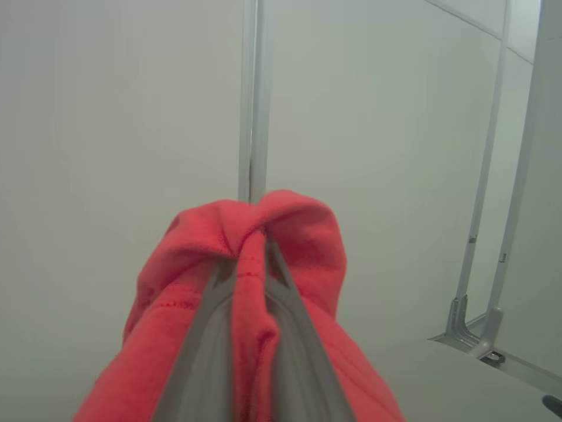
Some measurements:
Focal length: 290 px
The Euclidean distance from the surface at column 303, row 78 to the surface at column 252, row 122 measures 17.0 centimeters.
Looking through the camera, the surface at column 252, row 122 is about 65.6 centimeters away.
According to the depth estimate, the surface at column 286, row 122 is 69.9 centimeters from the camera.
